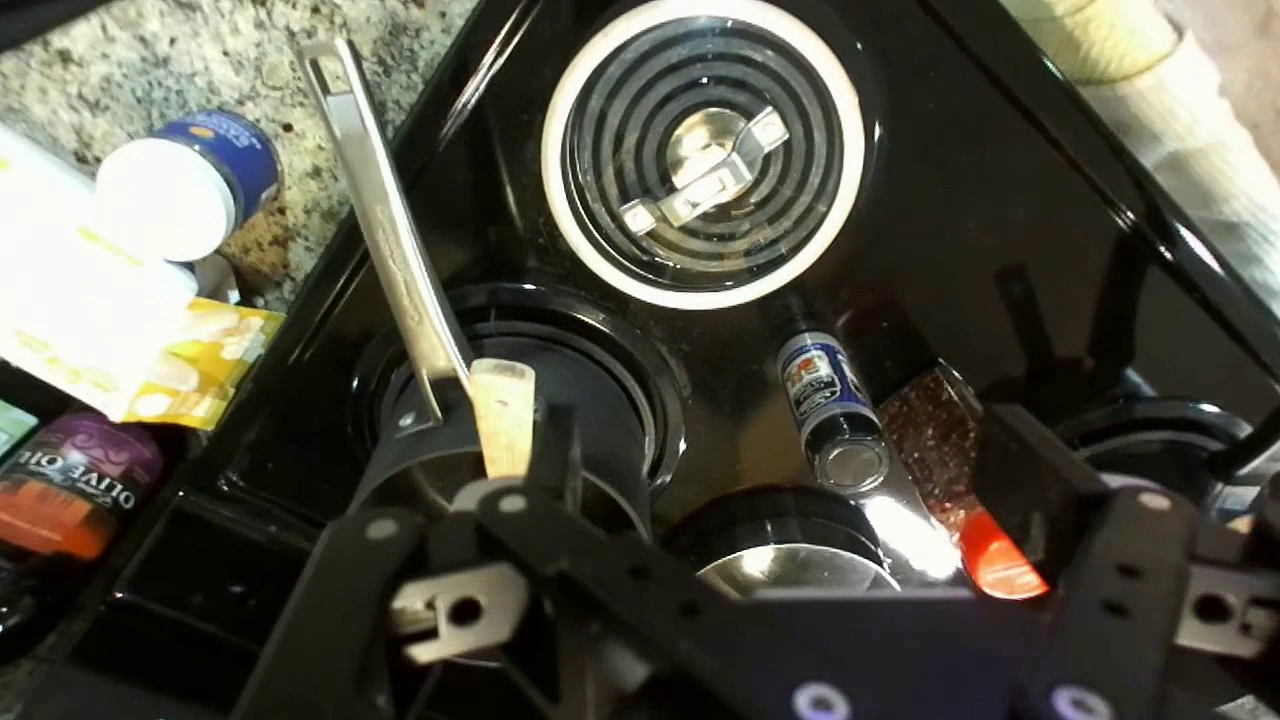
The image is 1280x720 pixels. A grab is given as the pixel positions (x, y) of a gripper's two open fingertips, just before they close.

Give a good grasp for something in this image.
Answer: [[784, 451], [893, 411]]

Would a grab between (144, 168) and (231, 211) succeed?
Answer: No

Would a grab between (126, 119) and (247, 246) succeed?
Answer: Yes

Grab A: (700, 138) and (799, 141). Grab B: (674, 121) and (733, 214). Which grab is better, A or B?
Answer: B

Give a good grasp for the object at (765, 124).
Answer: [[689, 111], [738, 210]]

